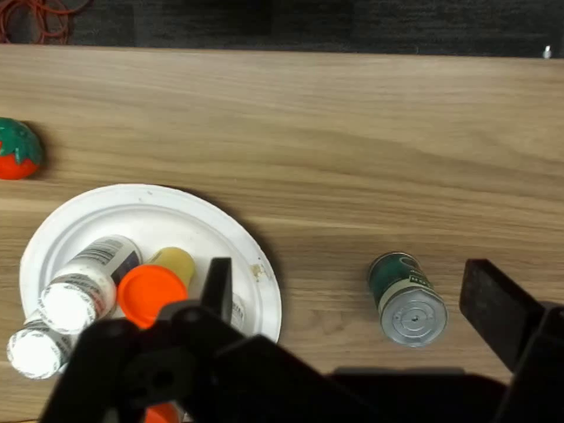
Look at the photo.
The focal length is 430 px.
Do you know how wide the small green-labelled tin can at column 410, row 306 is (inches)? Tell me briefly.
Somewhere near 1.6 inches.
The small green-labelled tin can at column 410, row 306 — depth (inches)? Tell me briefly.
Maybe 11.4 inches.
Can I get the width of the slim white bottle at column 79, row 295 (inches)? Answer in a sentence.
I'd put it at 1.8 inches.
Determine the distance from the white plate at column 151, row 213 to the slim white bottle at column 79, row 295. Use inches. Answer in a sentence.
They're about 3.5 inches apart.
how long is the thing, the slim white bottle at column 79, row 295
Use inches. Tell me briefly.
About 3.4 inches, I think.
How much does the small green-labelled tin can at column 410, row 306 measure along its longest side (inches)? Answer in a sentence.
It measures roughly 2.9 inches.
